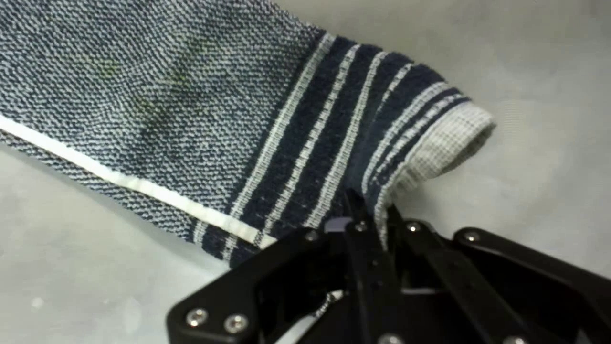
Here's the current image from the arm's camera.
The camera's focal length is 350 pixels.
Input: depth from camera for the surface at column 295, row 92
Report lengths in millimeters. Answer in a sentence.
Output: Looking through the camera, the surface at column 295, row 92 is about 196 millimeters away.
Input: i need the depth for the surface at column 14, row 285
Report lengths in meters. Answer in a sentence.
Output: The range from the camera to the surface at column 14, row 285 is 0.213 meters.
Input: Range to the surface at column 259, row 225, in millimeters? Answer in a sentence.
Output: The distance between the lens and the surface at column 259, row 225 is 192 millimeters.
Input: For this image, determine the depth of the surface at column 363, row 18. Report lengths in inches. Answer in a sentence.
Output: In camera coordinates, the surface at column 363, row 18 has a depth of 8.7 inches.
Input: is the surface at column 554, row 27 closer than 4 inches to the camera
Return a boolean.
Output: false
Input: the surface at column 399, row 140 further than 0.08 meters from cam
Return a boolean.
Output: true
